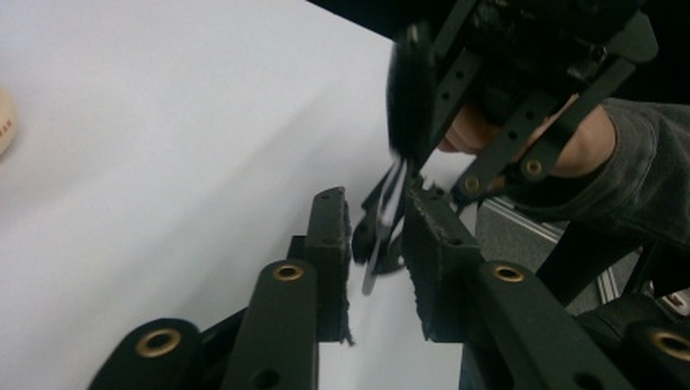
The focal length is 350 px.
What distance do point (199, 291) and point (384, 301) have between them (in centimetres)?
10.9

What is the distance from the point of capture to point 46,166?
0.689 ft

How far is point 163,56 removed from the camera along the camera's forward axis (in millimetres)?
316

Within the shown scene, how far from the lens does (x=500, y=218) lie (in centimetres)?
109.3

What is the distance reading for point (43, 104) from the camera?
0.24 meters

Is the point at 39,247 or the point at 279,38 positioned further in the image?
the point at 279,38

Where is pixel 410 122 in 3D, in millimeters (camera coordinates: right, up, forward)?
(18, 20, 95)

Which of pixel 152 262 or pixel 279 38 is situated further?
pixel 279 38

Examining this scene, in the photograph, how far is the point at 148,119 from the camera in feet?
0.85

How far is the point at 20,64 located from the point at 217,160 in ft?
0.53

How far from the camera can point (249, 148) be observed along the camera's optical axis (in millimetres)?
273

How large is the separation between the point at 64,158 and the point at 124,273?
0.306ft

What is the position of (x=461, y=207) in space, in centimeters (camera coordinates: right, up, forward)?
(4.6, -0.5, 13.9)

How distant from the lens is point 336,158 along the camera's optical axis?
0.973 feet

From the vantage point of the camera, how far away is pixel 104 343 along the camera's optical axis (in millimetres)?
161

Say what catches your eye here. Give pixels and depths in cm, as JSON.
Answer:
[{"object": "pen", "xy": [389, 202], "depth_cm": 10.8}]

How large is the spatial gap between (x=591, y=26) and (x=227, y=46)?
33.2cm

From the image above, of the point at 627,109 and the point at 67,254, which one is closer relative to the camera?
the point at 67,254
